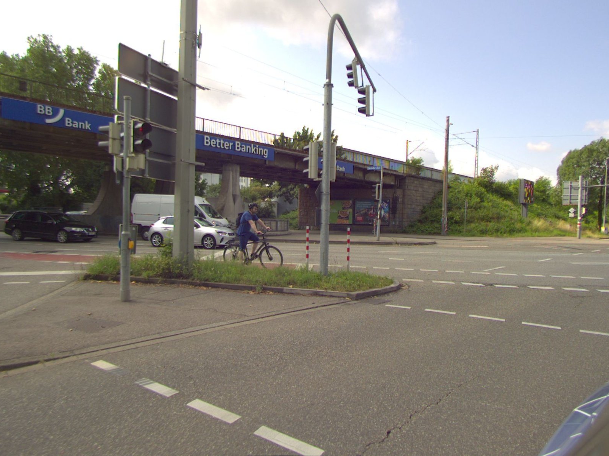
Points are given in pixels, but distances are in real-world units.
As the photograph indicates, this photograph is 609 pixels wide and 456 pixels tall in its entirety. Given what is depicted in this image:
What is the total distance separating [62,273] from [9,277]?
64.8 inches

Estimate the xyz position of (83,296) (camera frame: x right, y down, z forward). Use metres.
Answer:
(-4.24, 1.26, 7.01)

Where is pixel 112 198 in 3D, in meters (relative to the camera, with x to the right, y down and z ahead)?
(-14.44, -2.14, 27.68)

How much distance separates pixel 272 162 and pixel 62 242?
15.5 m

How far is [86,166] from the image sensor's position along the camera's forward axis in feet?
19.9

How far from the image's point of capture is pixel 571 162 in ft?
182

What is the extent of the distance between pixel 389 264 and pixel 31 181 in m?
60.9

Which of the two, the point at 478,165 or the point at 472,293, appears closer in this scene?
the point at 472,293

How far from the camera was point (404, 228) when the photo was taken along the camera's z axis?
40.9 meters

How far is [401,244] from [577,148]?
51.3 m

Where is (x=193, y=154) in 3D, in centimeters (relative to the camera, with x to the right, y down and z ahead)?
(-726, -460, 2426)

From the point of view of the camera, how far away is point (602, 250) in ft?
62.8

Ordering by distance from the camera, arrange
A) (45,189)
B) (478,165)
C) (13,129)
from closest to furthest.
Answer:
1. (13,129)
2. (45,189)
3. (478,165)

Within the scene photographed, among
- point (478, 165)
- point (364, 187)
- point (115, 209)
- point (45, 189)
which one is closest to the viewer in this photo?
point (115, 209)

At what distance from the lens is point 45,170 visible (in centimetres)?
4547

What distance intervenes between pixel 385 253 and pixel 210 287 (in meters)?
10.1

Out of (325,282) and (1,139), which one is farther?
(1,139)

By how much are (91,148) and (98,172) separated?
19.3 inches

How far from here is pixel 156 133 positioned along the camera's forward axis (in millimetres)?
8573

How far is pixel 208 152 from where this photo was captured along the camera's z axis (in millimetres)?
25156

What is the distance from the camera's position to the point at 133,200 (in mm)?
19840

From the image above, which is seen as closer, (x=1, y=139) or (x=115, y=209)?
(x=1, y=139)

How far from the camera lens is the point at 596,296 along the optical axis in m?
7.92
